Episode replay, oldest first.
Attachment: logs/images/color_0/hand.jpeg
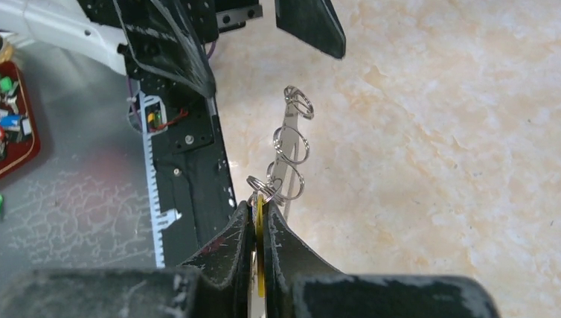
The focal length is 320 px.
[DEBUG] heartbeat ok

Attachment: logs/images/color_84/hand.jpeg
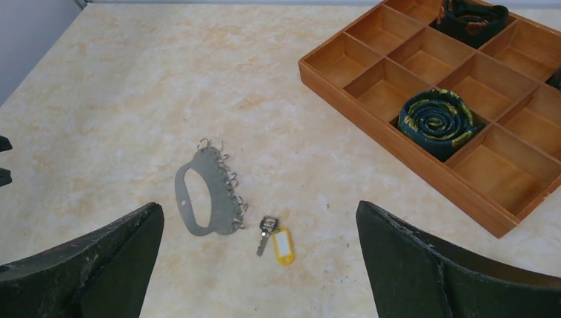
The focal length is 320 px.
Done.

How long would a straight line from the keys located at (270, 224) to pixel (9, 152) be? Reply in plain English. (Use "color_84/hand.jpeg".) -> That's roughly 53.9 centimeters.
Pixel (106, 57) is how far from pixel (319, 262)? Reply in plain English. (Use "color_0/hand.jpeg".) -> I'd say 41.3 centimeters.
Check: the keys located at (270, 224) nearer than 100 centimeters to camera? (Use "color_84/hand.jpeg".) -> yes
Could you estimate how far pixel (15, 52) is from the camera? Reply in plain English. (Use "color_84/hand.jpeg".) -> I'd say 71.5 centimeters.
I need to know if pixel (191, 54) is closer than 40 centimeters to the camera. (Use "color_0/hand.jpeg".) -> yes
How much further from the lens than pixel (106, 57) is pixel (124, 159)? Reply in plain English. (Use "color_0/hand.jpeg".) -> 12.0 centimeters more distance.
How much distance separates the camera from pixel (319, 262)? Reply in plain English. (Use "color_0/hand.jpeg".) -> The depth is 8.0 centimeters.
